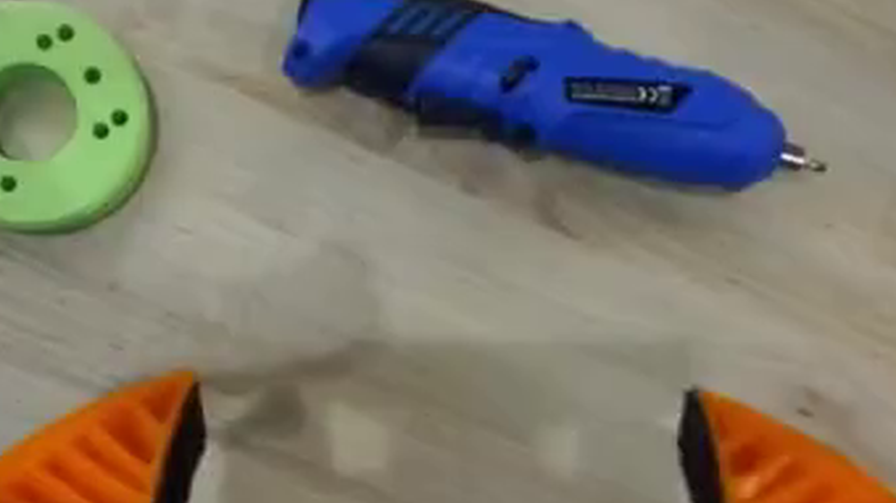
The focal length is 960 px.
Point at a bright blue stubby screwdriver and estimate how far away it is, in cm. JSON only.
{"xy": [512, 75], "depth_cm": 37.2}
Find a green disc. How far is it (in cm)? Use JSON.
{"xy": [19, 40], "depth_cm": 36.7}
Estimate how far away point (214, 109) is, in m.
0.396
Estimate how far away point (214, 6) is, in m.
0.397
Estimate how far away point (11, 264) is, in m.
0.383
